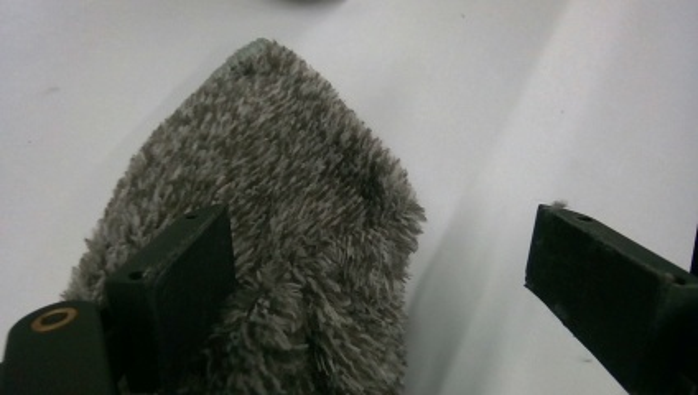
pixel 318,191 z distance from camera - 12.9 centimetres.
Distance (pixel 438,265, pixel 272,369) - 7.9 centimetres.
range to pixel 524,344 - 12.4 centimetres.
